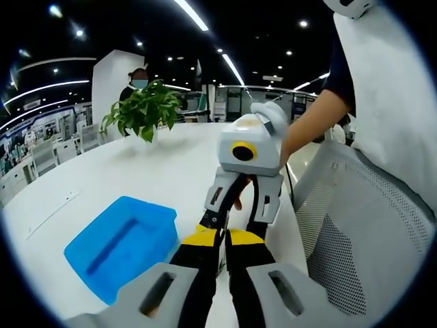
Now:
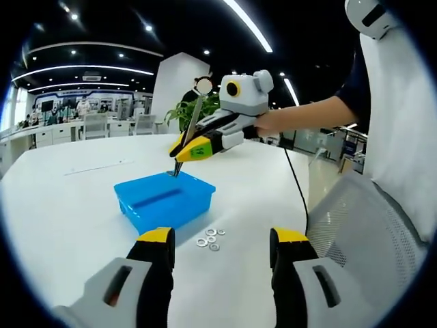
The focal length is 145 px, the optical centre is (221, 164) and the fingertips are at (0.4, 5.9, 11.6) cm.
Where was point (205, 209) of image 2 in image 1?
[174, 242]
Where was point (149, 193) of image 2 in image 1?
[104, 240]
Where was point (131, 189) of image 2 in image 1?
[82, 245]
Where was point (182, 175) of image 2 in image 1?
[131, 203]
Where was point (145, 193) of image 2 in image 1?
[98, 244]
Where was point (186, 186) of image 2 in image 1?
[141, 216]
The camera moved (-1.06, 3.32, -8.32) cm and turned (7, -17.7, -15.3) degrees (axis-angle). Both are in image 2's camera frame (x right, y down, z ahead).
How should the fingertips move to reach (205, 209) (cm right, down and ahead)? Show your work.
Same point in image 1: (174, 242)
Lens distortion: too large to triangulate
Depth by eye ~ 28.1 cm
Right of the camera ~ -3.1 cm
Down from the camera ~ 9.0 cm
Offset = (right, down, depth) - fingertips = (-3.1, 9.0, 28.1) - (0.4, 5.9, 11.6) = (-3.5, 3.1, 16.5) cm
Between the fingers? no
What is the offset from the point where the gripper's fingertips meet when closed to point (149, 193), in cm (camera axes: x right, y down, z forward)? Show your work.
Same point in image 1: (104, 240)
Lens distortion: too large to triangulate
Depth by eye ~ 27.8 cm
Right of the camera ~ -15.3 cm
Down from the camera ~ 6.2 cm
Offset = (right, down, depth) - fingertips = (-15.3, 6.2, 27.8) - (0.4, 5.9, 11.6) = (-15.7, 0.3, 16.2) cm
Between the fingers? no
